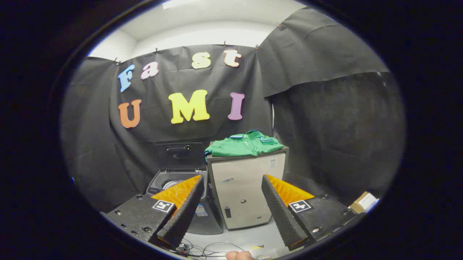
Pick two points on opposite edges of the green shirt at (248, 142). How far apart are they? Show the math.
Real span: about 33.7 cm
Edge pixels: (212, 144), (278, 142)
Span in the image = sqrt((278 - 212)^2 + (144 - 142)^2) = 66 px
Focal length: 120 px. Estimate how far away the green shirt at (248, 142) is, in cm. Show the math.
Depth = focal length * real span / span in the image = 120 * 33.7 / 66 = 61.3 cm
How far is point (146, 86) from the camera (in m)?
0.836
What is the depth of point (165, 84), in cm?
89.3
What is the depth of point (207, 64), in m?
0.974
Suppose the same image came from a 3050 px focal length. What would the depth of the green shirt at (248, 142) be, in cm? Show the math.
Depth = focal length * real span / span in the image = 3050 * 33.7 / 66 = 1557.3 cm
